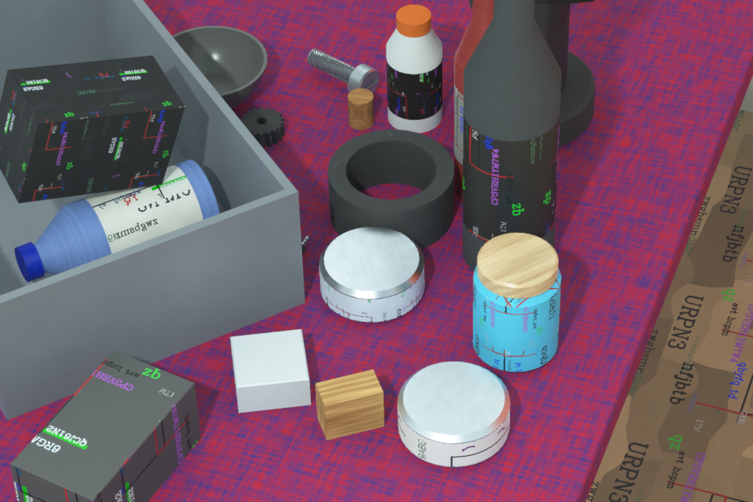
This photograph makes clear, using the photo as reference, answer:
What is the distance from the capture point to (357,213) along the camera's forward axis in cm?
182.3

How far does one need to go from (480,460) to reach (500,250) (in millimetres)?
163

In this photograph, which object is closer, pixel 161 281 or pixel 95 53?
pixel 161 281

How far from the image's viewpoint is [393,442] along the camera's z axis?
1.69 metres

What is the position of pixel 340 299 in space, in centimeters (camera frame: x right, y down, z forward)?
(-2.9, 3.9, 177.2)

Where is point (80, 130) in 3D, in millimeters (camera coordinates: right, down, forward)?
(-229, -93, 1714)

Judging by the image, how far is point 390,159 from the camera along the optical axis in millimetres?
1891

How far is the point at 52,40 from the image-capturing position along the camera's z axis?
1.99 m

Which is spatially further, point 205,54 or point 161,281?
point 205,54

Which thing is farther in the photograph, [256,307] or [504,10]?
[256,307]

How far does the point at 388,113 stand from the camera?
6.450ft

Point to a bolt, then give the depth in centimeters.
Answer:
[345,71], 199.3 centimeters

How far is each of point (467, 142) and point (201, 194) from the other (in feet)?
0.74

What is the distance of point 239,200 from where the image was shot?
183.7 cm

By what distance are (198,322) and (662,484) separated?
116.1cm

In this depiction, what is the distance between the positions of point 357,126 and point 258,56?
0.12 metres

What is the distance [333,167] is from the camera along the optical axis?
1.85 metres

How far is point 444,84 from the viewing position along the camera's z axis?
200.9cm
